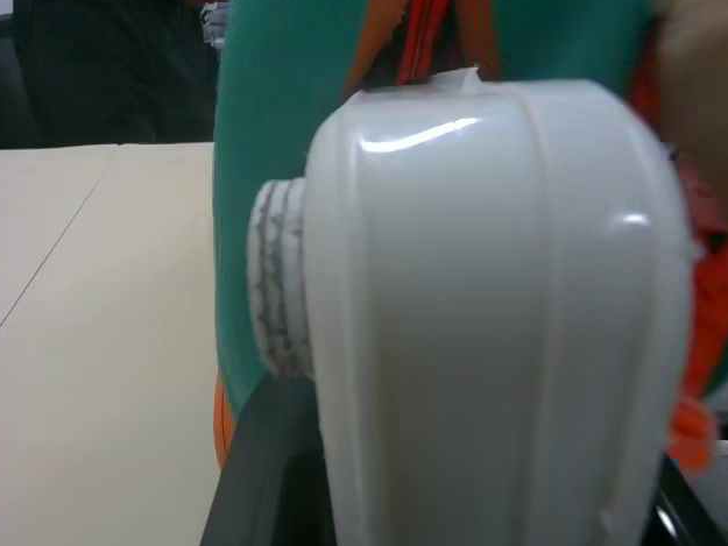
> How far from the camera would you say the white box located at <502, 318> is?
2.2 in.
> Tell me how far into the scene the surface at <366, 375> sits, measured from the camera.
2.3 in.
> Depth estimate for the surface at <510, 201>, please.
2.3 in.
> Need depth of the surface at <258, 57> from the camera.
3.2 in.
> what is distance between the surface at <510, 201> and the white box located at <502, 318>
0.6 in.
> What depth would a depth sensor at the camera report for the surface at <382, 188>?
2.3 in.
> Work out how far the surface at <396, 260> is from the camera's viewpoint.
2.3 in.
